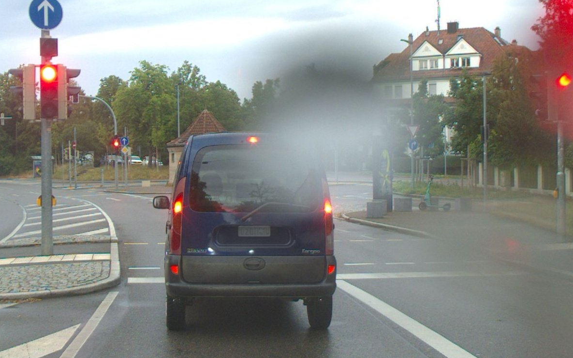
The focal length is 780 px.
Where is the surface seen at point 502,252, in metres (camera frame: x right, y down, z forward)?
(3.85, 1.25, 14.20)

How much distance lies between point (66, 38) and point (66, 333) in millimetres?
7548

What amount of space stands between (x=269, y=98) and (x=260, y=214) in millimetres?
72450

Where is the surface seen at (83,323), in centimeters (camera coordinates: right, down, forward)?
(-201, 137, 766)

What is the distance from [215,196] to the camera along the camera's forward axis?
7.13 metres

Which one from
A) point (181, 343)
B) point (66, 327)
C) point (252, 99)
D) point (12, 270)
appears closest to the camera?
point (181, 343)

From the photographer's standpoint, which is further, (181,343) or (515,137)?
(515,137)

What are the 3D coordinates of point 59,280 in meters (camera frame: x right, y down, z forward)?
(-2.95, 1.25, 10.01)

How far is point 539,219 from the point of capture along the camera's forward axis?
1825cm

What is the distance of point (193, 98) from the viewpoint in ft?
259

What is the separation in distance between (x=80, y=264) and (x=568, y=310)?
6808 mm

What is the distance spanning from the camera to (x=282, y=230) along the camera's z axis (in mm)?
7052

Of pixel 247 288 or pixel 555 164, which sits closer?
pixel 247 288

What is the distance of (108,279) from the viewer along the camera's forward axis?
32.9 ft

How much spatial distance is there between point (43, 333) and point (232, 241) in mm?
2070

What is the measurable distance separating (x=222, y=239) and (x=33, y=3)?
812cm

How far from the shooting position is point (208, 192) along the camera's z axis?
23.4 feet

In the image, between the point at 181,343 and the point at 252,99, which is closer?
the point at 181,343

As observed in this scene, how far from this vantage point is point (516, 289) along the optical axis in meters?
10.2

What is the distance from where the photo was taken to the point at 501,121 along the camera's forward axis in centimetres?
4542

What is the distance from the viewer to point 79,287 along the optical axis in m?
9.45

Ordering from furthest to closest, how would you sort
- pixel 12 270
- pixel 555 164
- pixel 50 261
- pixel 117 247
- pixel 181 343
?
pixel 555 164, pixel 117 247, pixel 50 261, pixel 12 270, pixel 181 343

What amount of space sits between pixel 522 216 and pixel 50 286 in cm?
1264
